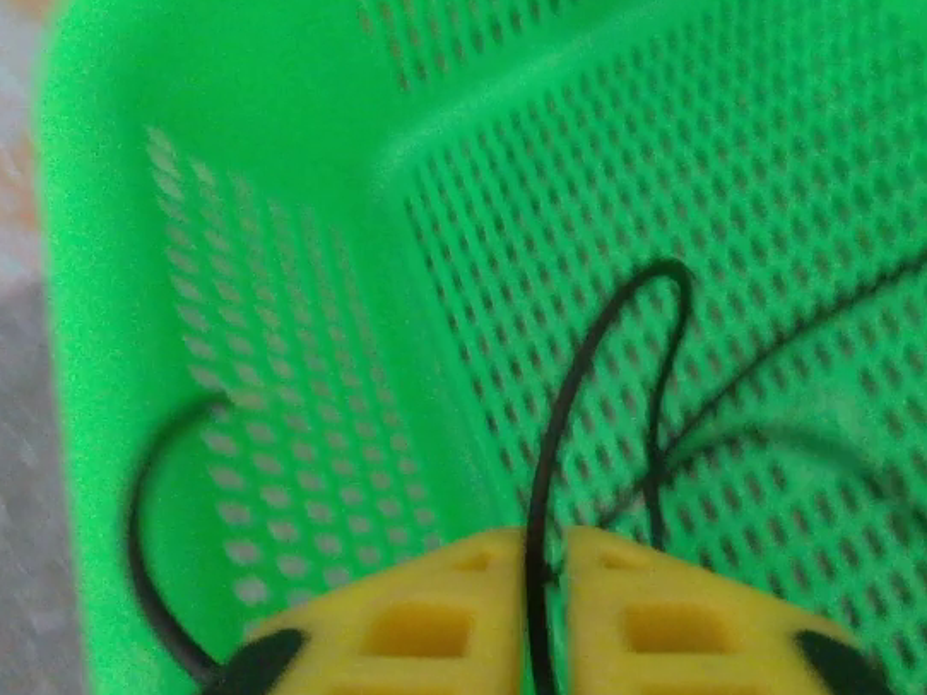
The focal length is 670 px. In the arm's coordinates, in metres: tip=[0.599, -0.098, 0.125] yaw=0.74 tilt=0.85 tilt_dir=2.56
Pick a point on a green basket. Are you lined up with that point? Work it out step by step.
Green basket: pixel (366, 146)
Going straight down, the gripper lands at: (641, 560)
Error right in the image ≈ -0.085 m
Error up in the image ≈ 0.131 m
Image right, in the arm's axes = (cos(yaw), sin(yaw)) = (cos(0.74), sin(0.74)) = (0.738, 0.674)
Image up, in the arm's axes = (-sin(yaw), cos(yaw)) = (-0.674, 0.738)
Move = error right · image right + error up · image up = -0.085 · (0.738, 0.674) + 0.131 · (-0.674, 0.738) = (-0.151, 0.039) m
New position = tip + move = (0.599, -0.098) + (-0.151, 0.039) = (0.448, -0.059) m
Distance to move = √((-0.151)² + 0.039²) = 0.156 m
Lined up (within 0.02 m)? 0.156 ≥ 0.02, so no
